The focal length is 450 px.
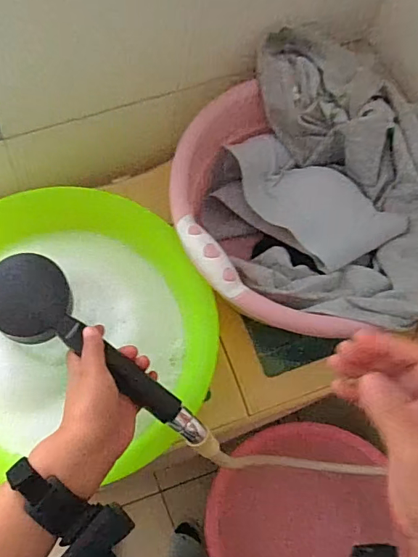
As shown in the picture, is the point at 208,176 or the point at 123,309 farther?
the point at 208,176

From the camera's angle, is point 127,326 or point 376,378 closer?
point 376,378

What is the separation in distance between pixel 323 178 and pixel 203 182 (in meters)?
0.16

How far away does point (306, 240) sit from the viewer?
626mm

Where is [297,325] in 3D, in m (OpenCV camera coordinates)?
(0.094, 0.058, 0.531)

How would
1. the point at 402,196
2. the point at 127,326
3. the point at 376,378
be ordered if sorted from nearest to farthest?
the point at 376,378 < the point at 127,326 < the point at 402,196

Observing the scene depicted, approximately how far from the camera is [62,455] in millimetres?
330

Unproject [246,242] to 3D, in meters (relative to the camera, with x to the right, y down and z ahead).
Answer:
(0.046, -0.043, 0.689)

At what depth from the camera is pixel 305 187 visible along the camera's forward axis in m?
0.67

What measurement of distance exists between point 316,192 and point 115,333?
0.33m

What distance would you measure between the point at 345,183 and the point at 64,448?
50.2 centimetres

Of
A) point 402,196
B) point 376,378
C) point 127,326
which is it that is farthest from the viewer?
point 402,196

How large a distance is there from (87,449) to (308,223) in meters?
0.42

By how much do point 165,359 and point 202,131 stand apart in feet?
0.94

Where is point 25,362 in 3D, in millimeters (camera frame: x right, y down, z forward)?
(-240, 109, 550)

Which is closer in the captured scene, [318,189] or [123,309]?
[123,309]

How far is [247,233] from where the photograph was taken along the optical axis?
69.7cm

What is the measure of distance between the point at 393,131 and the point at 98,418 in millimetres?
508

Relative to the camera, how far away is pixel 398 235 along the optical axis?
0.62 meters

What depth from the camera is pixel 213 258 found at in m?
0.53

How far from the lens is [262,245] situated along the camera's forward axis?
0.69 meters

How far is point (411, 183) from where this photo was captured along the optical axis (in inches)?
25.17

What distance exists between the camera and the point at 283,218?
2.131 ft
